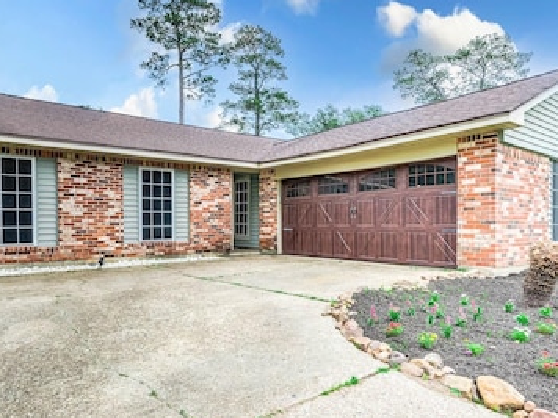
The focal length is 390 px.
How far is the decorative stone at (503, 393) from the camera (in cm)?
237.9
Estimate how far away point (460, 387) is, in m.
2.557
